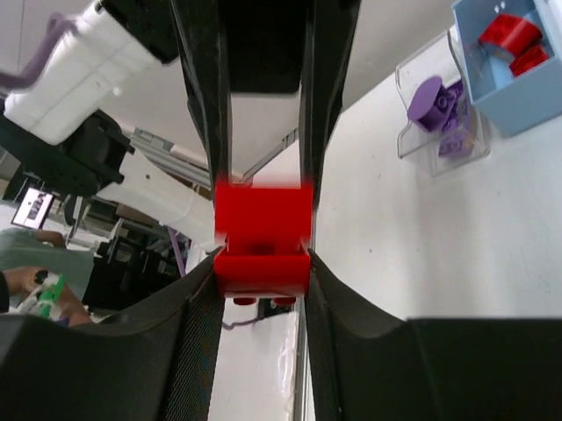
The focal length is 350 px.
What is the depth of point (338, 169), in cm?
61.9
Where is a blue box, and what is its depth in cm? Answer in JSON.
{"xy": [523, 101], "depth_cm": 32.6}
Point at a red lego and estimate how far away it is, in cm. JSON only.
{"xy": [536, 54], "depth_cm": 35.6}
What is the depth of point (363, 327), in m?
0.069
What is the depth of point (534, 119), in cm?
34.4
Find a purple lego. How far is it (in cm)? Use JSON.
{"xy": [432, 104], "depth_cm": 40.3}
